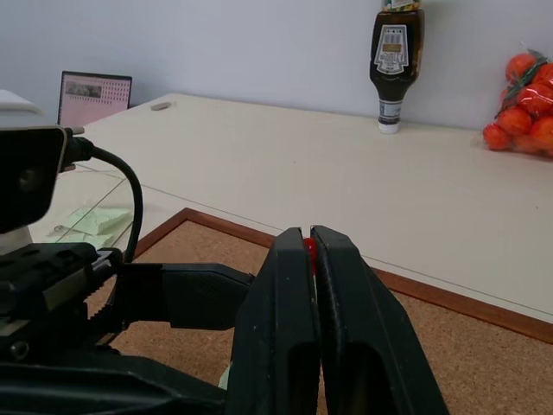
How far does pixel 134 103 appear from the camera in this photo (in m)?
1.037

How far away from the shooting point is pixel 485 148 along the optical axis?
1.697 feet

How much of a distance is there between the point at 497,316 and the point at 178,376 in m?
0.260

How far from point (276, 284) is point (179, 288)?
93mm

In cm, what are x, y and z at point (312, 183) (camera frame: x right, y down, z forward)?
(5.6, -3.2, 46.3)

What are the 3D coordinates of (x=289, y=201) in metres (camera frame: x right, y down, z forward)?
(0.022, -0.008, 0.431)

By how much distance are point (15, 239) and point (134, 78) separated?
3.233ft

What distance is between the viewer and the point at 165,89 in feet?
3.089

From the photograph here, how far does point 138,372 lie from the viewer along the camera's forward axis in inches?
3.36

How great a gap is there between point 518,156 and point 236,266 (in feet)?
1.463

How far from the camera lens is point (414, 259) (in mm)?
324

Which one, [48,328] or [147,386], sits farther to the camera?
[48,328]

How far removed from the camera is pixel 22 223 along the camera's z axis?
0.127 meters

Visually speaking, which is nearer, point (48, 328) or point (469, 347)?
point (48, 328)

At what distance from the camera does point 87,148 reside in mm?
159

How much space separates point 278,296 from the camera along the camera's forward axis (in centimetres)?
6.5

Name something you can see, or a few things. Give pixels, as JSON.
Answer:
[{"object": "red pushpin", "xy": [308, 246]}]

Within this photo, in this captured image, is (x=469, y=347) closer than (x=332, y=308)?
No
